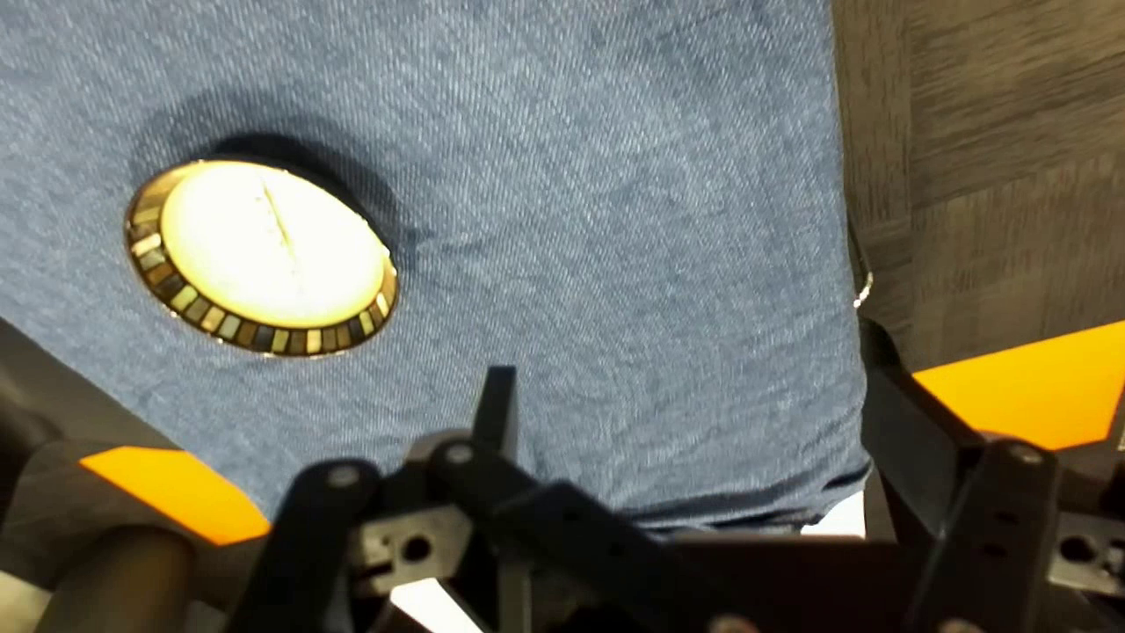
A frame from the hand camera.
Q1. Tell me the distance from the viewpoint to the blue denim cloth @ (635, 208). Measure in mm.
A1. 549 mm

